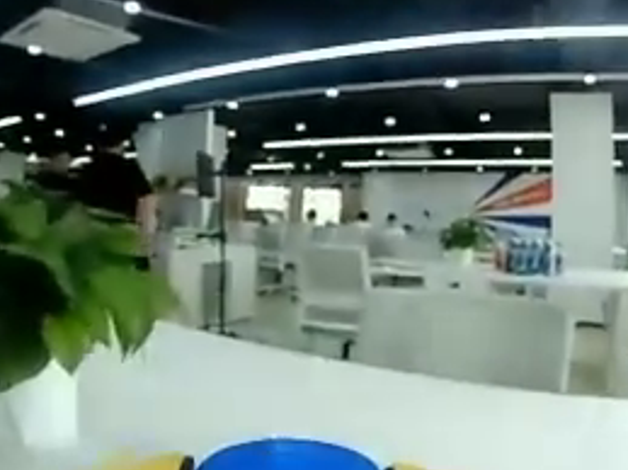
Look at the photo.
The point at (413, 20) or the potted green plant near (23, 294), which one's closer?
The potted green plant near (23, 294).
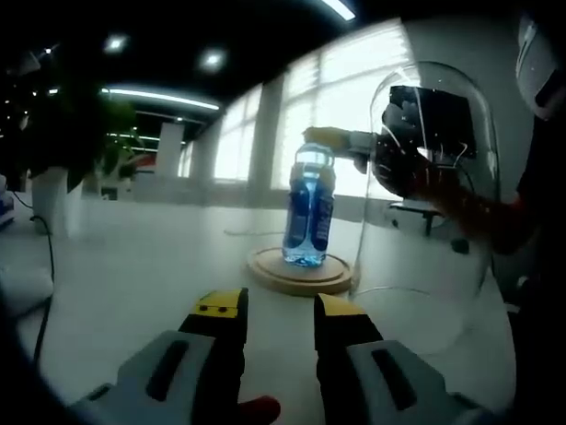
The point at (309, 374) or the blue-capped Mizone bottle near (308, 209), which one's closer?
The point at (309, 374).
